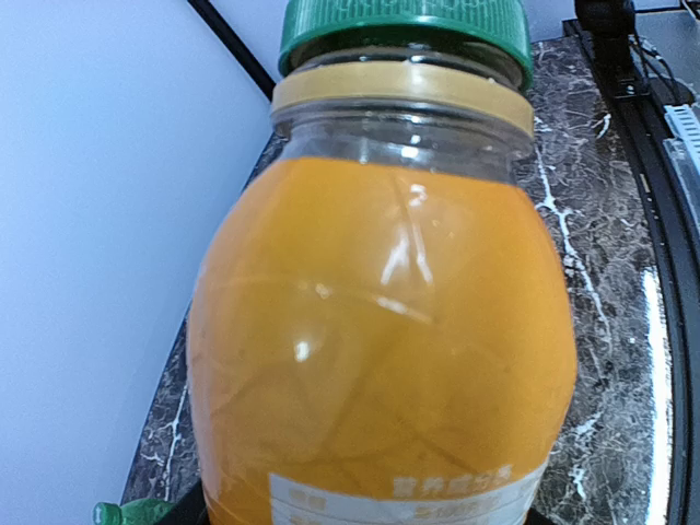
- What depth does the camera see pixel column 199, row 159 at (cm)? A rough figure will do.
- About 73 cm from the camera.
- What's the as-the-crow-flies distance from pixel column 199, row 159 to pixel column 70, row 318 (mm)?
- It's about 417 mm.
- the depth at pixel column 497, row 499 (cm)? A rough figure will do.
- Estimated at 5 cm.
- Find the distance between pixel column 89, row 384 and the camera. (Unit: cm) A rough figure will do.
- Roughly 50 cm.
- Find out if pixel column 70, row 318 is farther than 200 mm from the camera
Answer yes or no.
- Yes
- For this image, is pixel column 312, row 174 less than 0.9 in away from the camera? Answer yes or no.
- No
